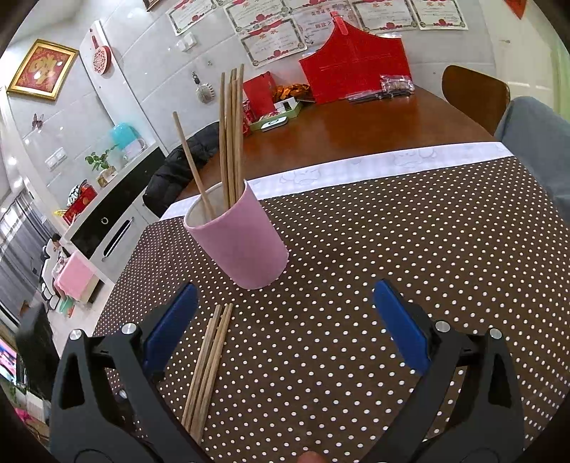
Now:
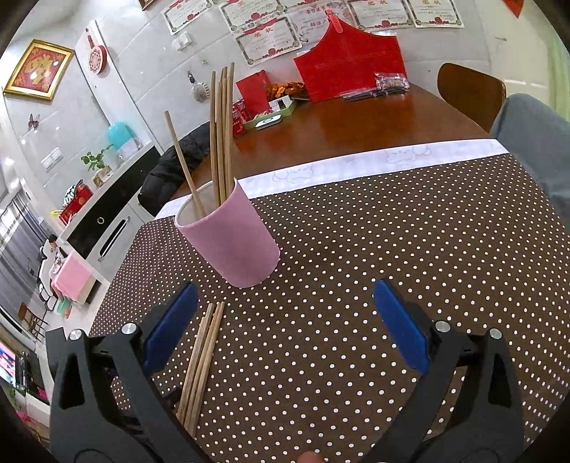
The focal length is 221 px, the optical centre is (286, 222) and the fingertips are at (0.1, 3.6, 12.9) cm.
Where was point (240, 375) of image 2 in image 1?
[248, 376]
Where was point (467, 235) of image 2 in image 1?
[473, 238]
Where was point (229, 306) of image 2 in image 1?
[237, 307]
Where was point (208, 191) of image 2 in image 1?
[217, 192]
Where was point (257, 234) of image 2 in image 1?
[265, 236]
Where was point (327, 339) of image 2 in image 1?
[337, 340]
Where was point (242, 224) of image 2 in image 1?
[251, 226]
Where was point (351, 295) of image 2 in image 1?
[360, 296]
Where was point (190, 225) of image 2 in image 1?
[200, 227]
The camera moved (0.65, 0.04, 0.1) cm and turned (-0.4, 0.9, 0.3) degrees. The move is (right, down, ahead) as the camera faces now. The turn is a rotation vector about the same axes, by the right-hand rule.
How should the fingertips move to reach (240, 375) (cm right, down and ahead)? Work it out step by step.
Same point in image 1: (248, 376)
Lens distortion: too large to triangulate
Estimated depth ≈ 17.0 cm
Right of the camera ≈ -4.4 cm
Down from the camera ≈ 14.5 cm
From the fingertips = (right, down, depth) − fingertips = (-4.4, 14.5, 17.0) − (0.1, 3.6, 12.9) = (-4.5, 10.9, 4.1) cm
Between the fingers? no
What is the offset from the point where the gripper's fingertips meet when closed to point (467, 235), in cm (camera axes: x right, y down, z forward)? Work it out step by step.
Same point in image 1: (473, 238)
Lens distortion: too large to triangulate
Estimated depth ≈ 17.6 cm
Right of the camera ≈ 19.3 cm
Down from the camera ≈ 1.4 cm
From the fingertips = (right, down, depth) − fingertips = (19.3, 1.4, 17.6) − (0.1, 3.6, 12.9) = (19.2, -2.2, 4.7) cm
Between the fingers? no
